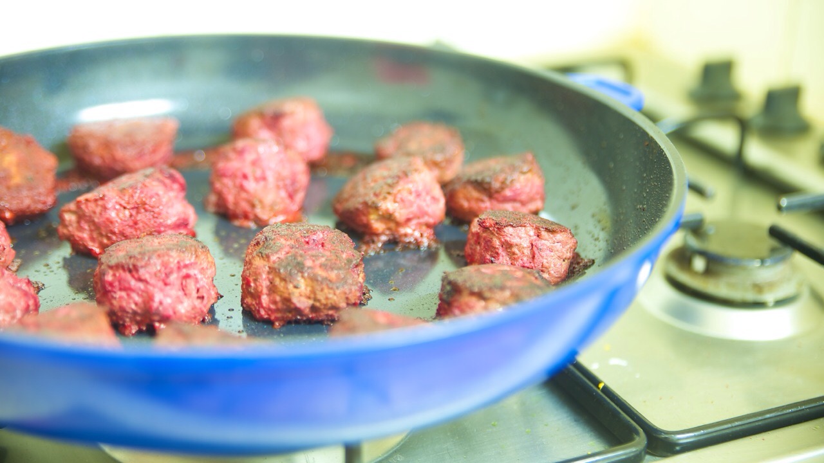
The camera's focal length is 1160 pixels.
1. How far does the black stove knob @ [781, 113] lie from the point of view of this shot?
~644 mm
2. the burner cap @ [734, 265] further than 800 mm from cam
nope
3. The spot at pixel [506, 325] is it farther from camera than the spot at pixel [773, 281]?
nope
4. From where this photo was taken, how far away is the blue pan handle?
~559 mm
